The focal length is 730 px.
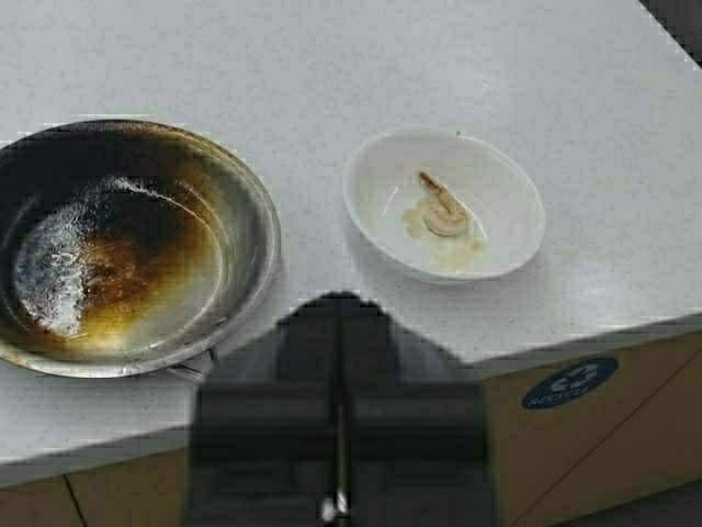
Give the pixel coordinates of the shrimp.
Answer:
(444, 212)

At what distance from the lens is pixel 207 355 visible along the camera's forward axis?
17.44 inches
